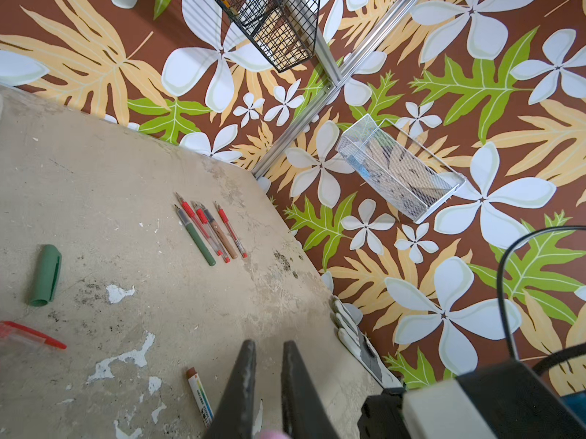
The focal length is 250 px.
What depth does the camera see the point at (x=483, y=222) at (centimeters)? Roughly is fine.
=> 63 centimeters
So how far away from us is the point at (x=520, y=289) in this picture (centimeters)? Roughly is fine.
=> 59 centimeters
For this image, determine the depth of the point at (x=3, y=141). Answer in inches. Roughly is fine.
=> 10 inches
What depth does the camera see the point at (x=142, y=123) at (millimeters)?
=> 508 millimeters
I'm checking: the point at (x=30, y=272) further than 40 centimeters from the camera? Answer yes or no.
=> no
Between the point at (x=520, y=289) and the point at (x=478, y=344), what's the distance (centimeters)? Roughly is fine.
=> 15 centimeters
